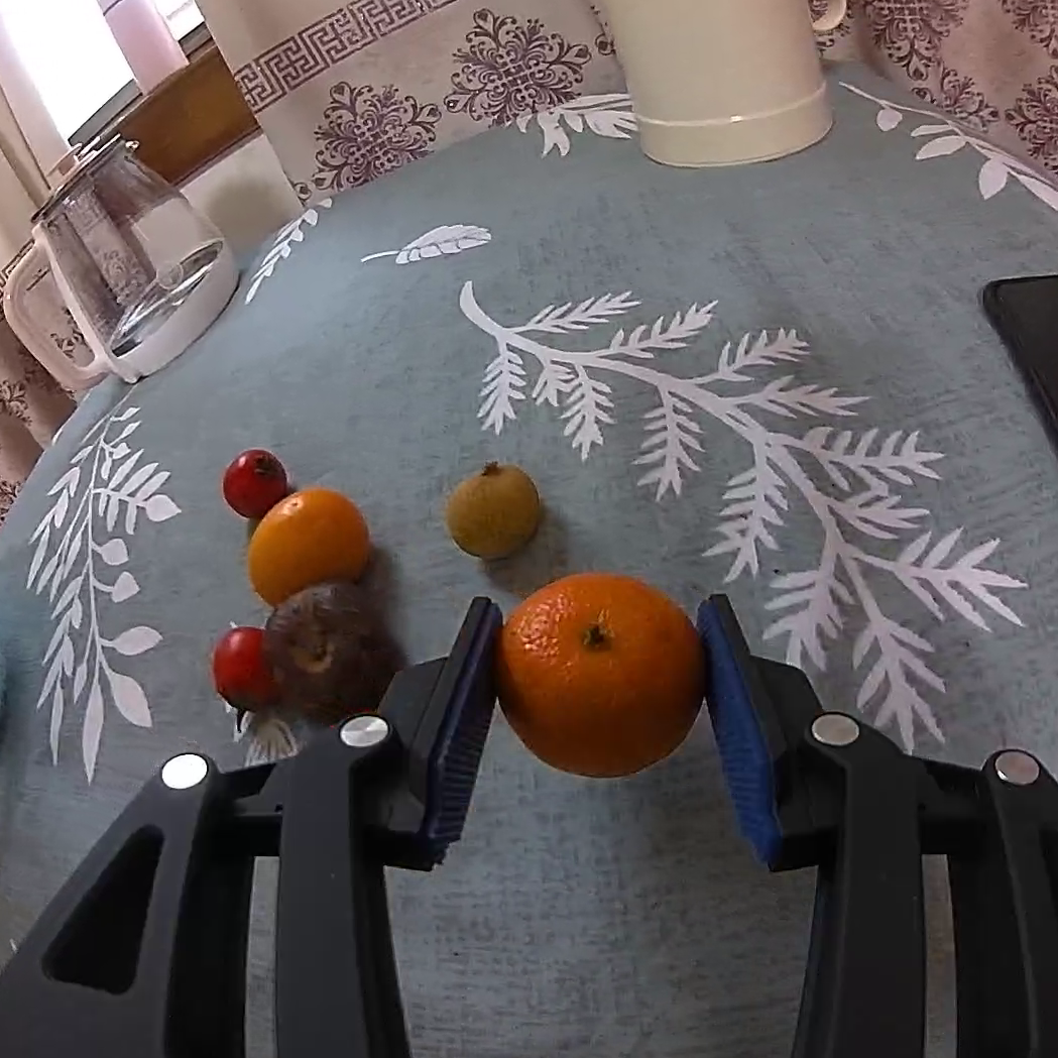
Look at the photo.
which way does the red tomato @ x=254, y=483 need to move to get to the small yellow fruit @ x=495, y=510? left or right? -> Right.
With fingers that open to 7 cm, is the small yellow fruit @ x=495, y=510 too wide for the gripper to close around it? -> No.
